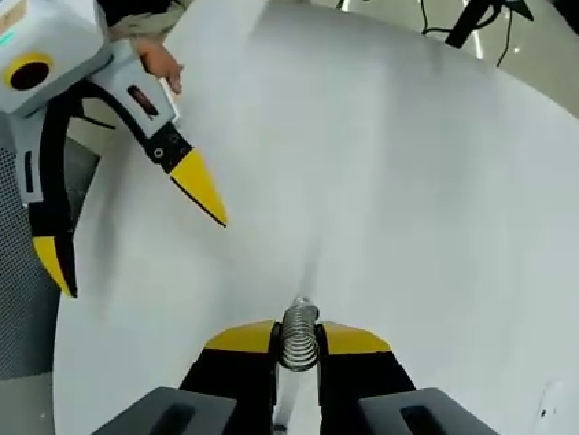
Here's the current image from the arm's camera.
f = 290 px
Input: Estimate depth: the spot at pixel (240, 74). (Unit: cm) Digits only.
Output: 28.0
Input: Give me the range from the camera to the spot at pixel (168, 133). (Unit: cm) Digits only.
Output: 15.0
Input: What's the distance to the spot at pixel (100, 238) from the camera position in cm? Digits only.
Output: 23.2
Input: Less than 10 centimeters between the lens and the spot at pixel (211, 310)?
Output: No.
